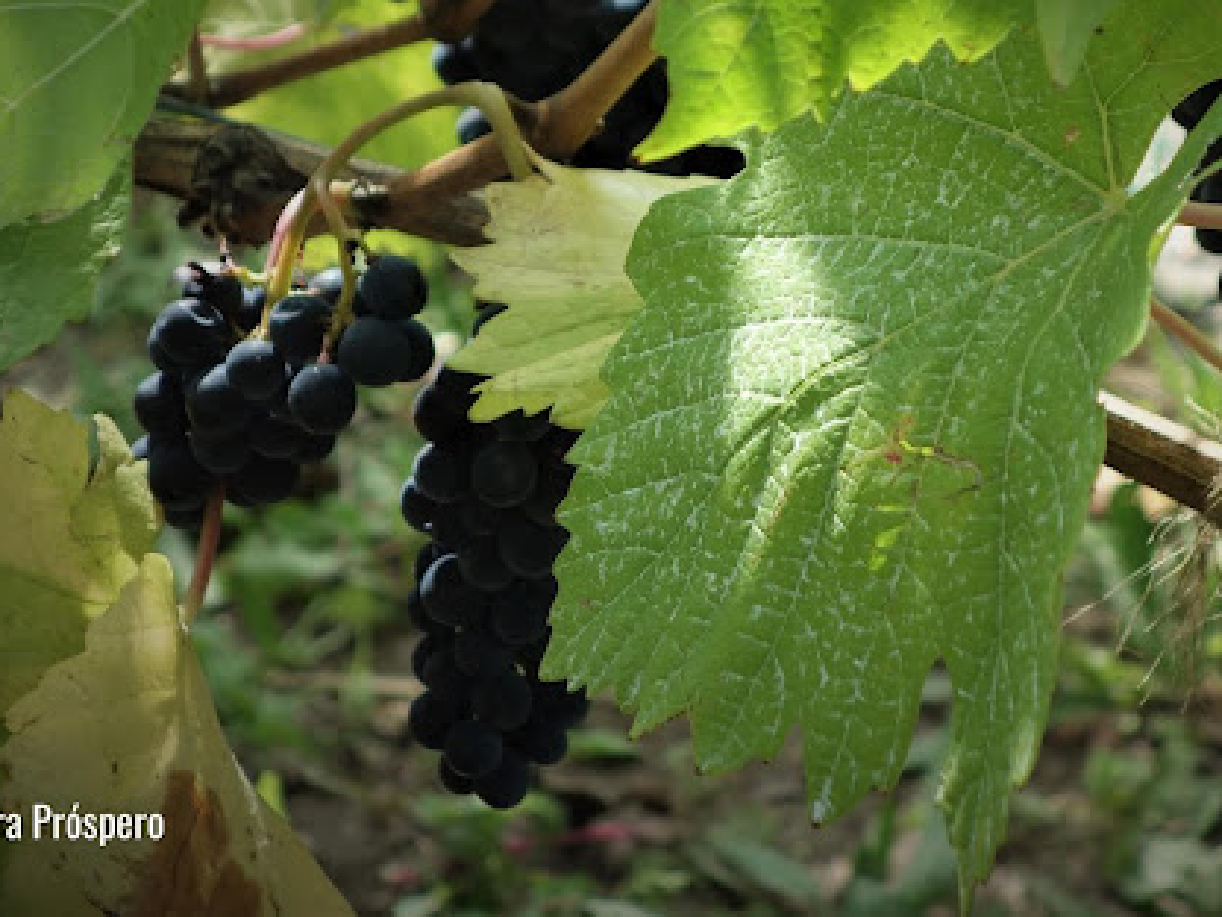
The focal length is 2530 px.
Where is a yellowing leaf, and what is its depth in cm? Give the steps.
Position in the image: (556, 286)
Endpoints: (512, 410), (594, 171)
Size in pixels = sqrt((594 - 512)**2 + (410 - 171)**2) = 253 px
True size ~ 5.4 cm
Depth = focal length * true size / size in pixels = 2530 * 5.4 / 253 = 54.0 cm
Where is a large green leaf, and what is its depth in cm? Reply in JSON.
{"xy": [903, 383], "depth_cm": 48.1}
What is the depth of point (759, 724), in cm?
48.1
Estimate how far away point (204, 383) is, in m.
0.557
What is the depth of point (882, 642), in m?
0.479
